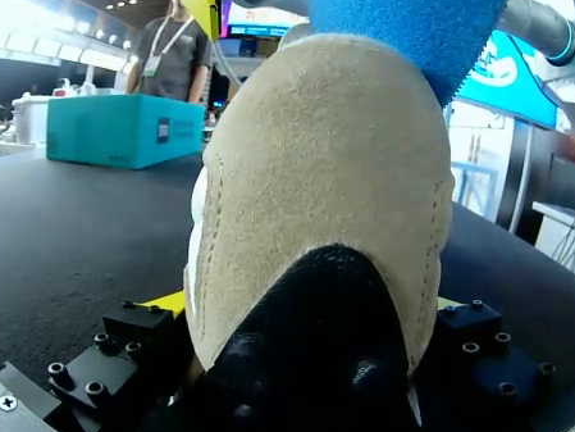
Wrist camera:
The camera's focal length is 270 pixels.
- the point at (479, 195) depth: 232.2 cm
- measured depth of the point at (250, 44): 634.7 cm
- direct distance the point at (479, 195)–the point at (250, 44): 679.8 cm
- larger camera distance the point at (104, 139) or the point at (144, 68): the point at (144, 68)
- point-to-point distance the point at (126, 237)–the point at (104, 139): 34.4 cm
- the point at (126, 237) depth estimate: 20.7 cm
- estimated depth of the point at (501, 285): 18.1 cm
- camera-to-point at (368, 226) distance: 5.6 cm
